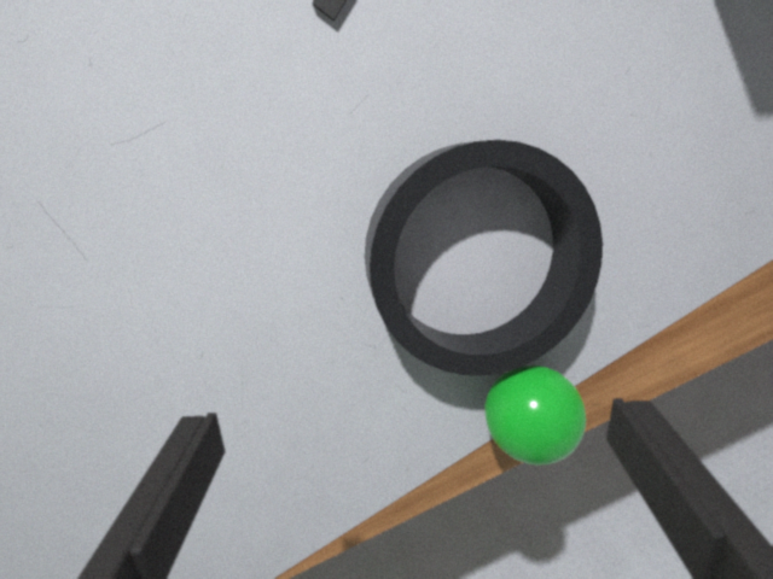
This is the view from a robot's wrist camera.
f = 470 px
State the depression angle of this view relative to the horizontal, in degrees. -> 73 deg
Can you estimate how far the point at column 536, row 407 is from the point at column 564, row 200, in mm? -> 83 millimeters
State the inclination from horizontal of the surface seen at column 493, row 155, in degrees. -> 0 deg
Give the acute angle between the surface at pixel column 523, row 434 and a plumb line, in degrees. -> 54 deg
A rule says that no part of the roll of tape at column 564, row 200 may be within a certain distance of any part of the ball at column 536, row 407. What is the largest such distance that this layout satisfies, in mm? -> 5 millimeters
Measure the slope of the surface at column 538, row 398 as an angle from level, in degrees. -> 50 deg
